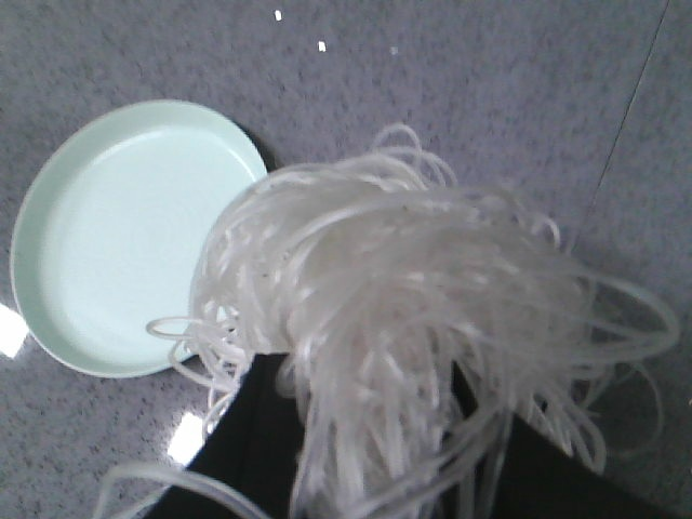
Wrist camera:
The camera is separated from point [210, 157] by 37.5 centimetres.
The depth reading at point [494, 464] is 7.8 centimetres.
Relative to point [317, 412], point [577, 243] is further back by 22.4 centimetres.
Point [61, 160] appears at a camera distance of 38.7 centimetres.
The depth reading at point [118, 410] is 33.5 centimetres.
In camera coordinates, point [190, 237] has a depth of 35.9 centimetres.
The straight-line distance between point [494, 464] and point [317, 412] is 2.9 centimetres.
